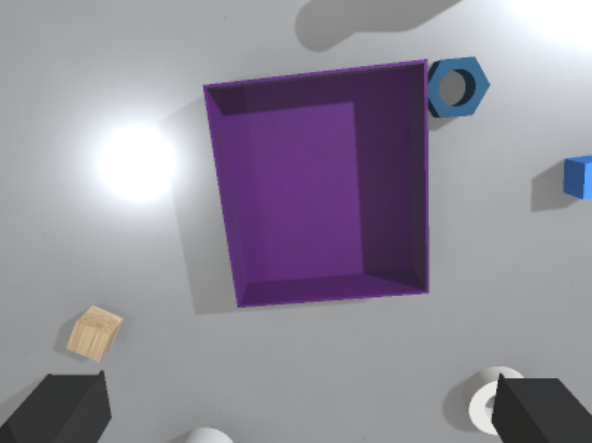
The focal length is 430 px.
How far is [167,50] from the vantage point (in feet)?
1.065

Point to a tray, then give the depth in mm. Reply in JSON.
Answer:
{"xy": [324, 183], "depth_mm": 344}

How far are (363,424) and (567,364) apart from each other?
191 millimetres

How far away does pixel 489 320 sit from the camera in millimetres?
375

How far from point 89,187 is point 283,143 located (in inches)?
6.44

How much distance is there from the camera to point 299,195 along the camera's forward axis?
0.347 m

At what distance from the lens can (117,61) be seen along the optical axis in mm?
328

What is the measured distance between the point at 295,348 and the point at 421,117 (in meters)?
0.223

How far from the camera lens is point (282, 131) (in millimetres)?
335

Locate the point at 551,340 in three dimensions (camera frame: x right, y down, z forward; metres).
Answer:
(0.223, 0.104, 0.378)

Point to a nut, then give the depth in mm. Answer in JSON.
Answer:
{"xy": [471, 87], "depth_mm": 313}

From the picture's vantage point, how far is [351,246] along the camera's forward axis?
35.8 cm

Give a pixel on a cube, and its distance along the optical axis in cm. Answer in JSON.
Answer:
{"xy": [94, 333], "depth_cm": 35.7}

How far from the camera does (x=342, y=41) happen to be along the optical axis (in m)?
0.320

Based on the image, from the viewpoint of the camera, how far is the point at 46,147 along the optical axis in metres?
0.346

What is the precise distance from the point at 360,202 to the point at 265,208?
0.076 m

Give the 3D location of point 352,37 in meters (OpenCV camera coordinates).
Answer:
(0.040, -0.132, 0.319)
